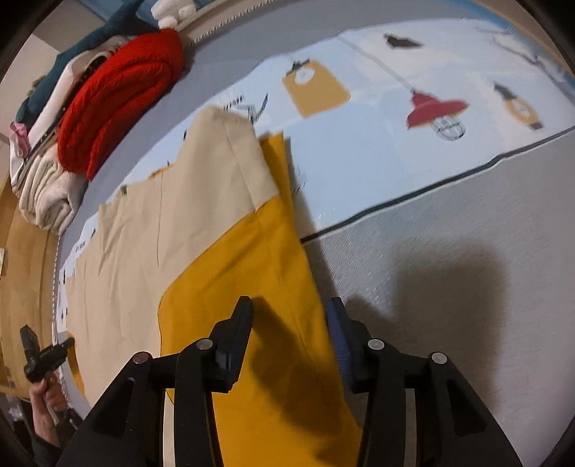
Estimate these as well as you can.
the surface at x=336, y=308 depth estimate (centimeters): 10.0
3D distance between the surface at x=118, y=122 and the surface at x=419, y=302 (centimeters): 84.4
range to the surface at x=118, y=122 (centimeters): 47.4
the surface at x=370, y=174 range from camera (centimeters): 16.8
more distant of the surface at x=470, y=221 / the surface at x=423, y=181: surface at x=423, y=181
